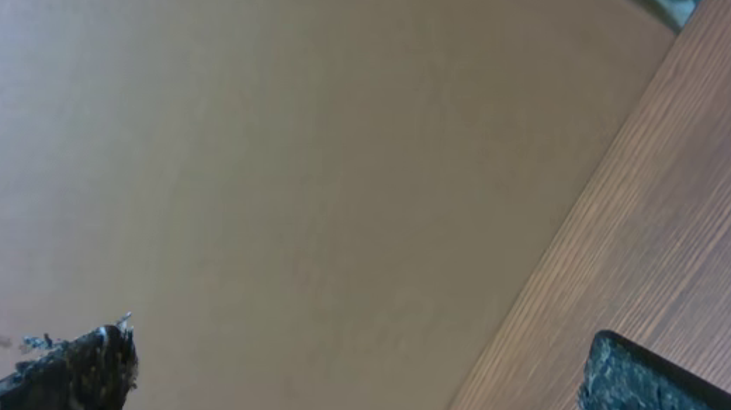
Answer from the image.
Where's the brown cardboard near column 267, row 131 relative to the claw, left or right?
left

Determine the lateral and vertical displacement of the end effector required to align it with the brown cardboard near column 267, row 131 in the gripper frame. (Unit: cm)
left 10.2 centimetres, down 7.2 centimetres

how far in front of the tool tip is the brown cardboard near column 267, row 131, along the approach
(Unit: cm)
37.2 centimetres

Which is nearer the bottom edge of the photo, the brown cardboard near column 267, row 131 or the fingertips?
the fingertips

